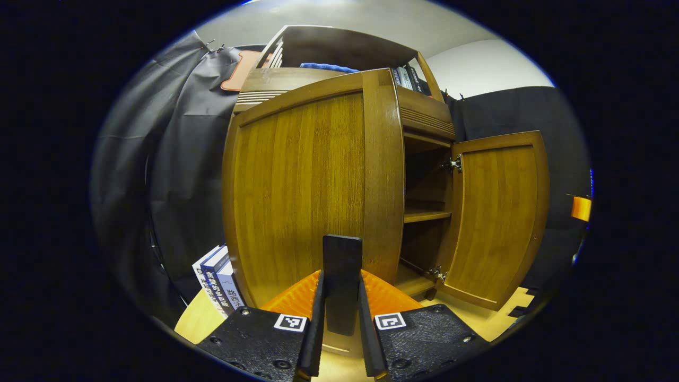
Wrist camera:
Query: When you look at this photo, can you tell me which of the two, the flat dark upright handle at (x=342, y=276) or the spot at pixel (x=261, y=77), is positioned farther away from the camera that took it?
Result: spot at pixel (x=261, y=77)
Query: What distance separates the spot at pixel (x=313, y=74) from the camera? Report lengths in millimetres. Number only.
Result: 268
Query: Any idea how far the flat dark upright handle at (x=342, y=276) is from the spot at pixel (x=210, y=243)? Report lengths in millimetres. Number only.
Result: 619
Query: Does the spot at pixel (x=237, y=121) or the spot at pixel (x=454, y=270) sit farther from the camera?
Result: spot at pixel (x=454, y=270)
